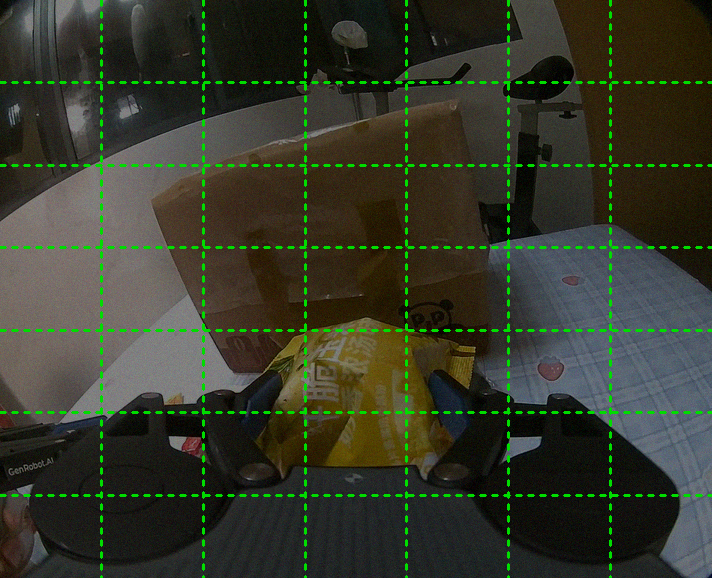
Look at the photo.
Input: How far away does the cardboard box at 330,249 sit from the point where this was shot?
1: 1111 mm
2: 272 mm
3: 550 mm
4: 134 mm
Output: 2
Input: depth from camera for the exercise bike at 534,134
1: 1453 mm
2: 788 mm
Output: 2
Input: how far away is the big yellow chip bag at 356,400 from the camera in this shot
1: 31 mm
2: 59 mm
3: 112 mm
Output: 3
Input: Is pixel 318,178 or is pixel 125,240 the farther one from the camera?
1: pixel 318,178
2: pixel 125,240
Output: 2
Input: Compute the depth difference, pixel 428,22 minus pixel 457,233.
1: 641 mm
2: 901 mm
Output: 2
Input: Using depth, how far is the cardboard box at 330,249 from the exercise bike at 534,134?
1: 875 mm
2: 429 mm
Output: 1
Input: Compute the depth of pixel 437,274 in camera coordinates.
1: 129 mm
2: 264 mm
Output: 2
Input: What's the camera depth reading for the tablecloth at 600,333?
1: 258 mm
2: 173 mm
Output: 1
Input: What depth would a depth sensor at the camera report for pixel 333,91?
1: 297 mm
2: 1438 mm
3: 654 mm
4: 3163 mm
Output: 2
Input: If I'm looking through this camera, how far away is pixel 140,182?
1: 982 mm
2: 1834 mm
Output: 1
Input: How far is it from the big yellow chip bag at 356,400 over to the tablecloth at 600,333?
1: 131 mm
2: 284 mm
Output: 2
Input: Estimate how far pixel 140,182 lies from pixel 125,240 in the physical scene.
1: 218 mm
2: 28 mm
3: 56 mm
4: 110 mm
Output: 1
